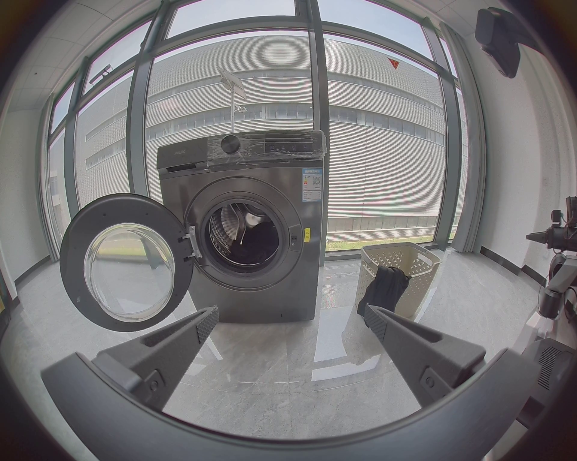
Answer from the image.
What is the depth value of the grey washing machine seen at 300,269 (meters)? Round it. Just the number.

0.60

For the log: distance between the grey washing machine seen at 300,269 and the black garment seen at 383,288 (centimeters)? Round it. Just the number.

34

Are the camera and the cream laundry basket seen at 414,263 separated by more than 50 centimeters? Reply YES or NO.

YES

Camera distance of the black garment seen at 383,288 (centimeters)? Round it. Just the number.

52

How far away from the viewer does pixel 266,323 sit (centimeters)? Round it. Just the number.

71

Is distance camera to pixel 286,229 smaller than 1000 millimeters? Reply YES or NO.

YES

